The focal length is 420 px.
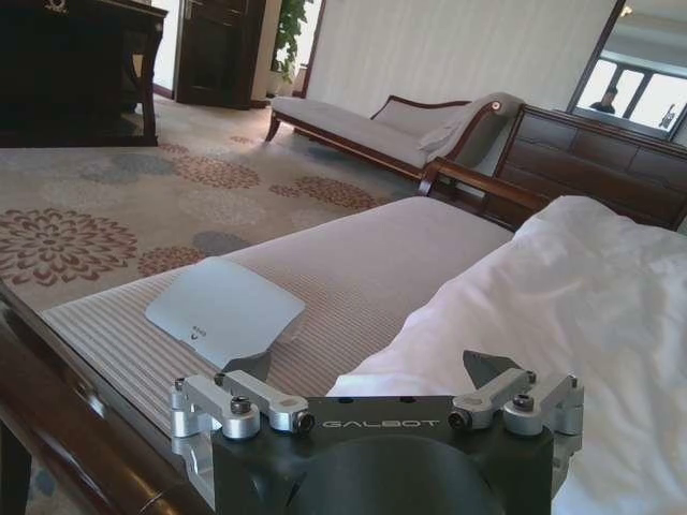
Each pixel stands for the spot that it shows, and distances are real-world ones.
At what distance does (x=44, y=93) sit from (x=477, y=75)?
2924mm

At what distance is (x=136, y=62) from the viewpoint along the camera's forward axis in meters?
2.845

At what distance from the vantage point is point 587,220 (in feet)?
3.851

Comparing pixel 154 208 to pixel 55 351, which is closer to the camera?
pixel 55 351

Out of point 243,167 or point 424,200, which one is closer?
point 424,200

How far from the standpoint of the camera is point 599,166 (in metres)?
2.619

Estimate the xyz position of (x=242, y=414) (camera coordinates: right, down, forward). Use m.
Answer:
(-0.031, 0.045, 0.125)

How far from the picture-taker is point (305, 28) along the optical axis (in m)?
5.000

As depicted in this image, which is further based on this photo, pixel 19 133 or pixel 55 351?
pixel 19 133

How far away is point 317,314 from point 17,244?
4.230 feet

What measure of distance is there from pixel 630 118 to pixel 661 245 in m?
2.252

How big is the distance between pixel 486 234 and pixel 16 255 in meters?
1.562

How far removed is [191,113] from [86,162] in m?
1.767

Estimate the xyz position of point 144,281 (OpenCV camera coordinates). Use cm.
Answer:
(-33.6, 3.0, 70.4)

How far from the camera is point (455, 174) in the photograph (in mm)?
1670

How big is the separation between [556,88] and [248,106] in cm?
304.7

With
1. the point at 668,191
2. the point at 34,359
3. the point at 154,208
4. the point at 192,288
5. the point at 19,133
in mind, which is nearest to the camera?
the point at 34,359

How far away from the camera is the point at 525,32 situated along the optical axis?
3043 millimetres

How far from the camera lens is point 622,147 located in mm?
2537

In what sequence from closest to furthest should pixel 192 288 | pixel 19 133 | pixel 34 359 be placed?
pixel 34 359 < pixel 192 288 < pixel 19 133

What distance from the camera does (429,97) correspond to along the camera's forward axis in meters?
3.512

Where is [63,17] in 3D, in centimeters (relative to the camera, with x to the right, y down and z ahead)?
(-140.0, -122.3, 208.5)

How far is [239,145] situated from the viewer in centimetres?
326.4
